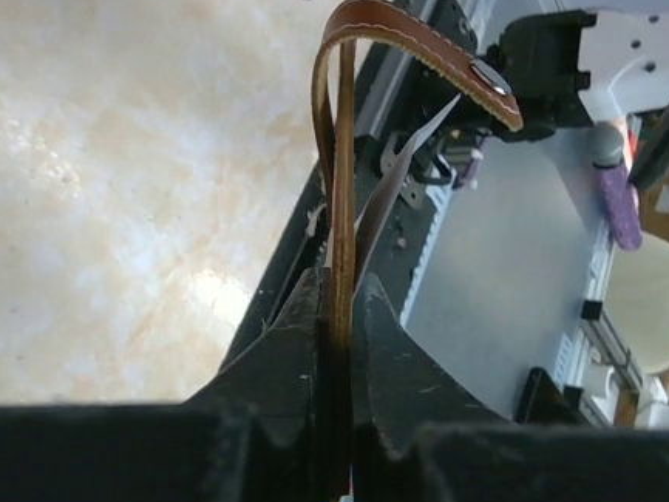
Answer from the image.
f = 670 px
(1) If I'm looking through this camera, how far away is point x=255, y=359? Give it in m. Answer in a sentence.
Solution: Relative to the camera, point x=255, y=359 sits at a depth of 0.095 m.
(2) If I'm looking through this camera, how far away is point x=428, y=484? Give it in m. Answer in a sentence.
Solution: Relative to the camera, point x=428, y=484 sits at a depth of 0.035 m.
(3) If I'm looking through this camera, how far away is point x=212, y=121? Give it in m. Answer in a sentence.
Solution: Relative to the camera, point x=212, y=121 sits at a depth of 0.399 m.
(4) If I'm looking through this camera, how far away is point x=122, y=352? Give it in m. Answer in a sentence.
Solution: Relative to the camera, point x=122, y=352 sits at a depth of 0.362 m.
